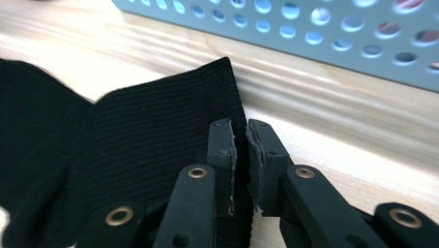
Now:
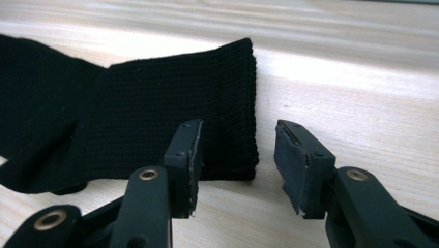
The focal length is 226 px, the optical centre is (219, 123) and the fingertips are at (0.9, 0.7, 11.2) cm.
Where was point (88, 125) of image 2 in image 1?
[81, 169]
